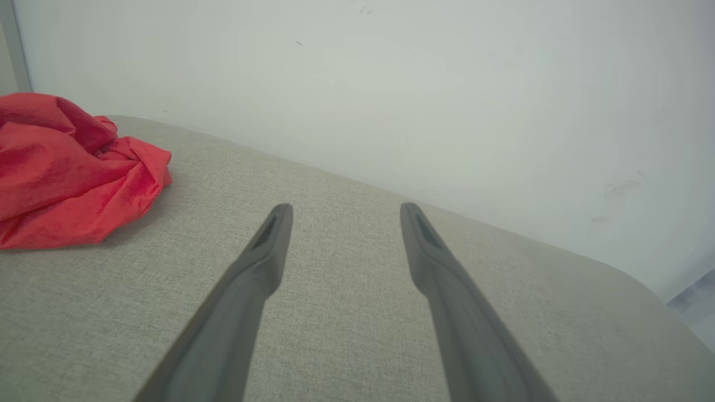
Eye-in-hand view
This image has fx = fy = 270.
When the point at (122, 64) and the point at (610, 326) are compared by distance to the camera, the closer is the point at (610, 326).
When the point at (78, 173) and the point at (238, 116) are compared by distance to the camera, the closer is the point at (78, 173).
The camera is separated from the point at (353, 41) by 53.2 cm.
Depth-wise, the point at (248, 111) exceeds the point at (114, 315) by 42.5 cm.
